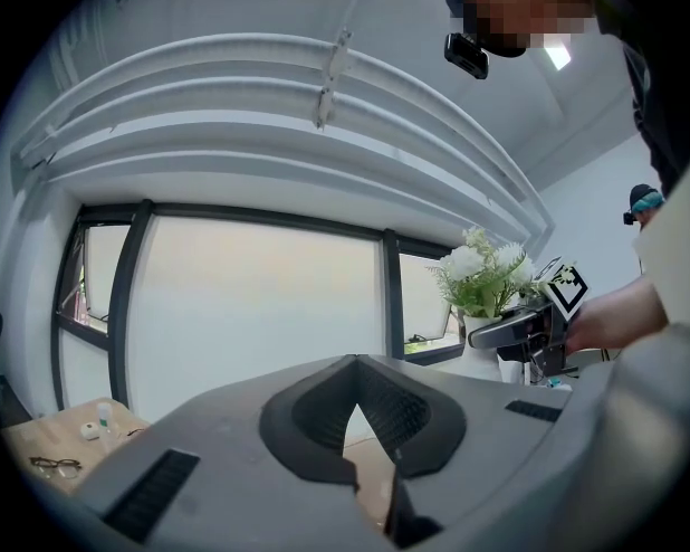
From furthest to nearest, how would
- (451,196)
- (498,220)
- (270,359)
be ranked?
(498,220) > (451,196) > (270,359)

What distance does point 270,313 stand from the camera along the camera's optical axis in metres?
0.858

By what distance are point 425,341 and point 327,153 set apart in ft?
5.205

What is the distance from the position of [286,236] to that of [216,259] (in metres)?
0.429

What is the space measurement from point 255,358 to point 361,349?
1.955 feet

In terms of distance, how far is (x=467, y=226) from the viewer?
3.504 feet

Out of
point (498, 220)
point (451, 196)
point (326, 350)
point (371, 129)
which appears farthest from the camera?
point (498, 220)

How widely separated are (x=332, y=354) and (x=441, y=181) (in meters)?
1.263

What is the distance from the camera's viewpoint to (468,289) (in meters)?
0.206

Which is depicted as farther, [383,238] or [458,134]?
[383,238]

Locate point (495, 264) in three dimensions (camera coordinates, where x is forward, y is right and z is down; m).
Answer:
(0.182, 0.203, -0.016)

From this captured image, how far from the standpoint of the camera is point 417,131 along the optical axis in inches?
24.10

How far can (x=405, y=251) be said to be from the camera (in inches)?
46.78

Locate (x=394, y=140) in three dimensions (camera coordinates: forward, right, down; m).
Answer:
(0.664, 0.234, -0.658)

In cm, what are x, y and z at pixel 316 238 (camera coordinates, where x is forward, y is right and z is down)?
(104.6, -18.0, -23.6)

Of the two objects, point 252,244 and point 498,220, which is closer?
point 252,244

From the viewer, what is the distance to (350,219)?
40.49 inches

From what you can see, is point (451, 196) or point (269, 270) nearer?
point (269, 270)

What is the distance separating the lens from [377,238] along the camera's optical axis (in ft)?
3.789

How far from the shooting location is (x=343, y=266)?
1060 mm

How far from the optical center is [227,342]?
29.47 inches

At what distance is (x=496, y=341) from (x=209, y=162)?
1137mm

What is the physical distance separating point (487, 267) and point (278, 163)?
0.916 meters
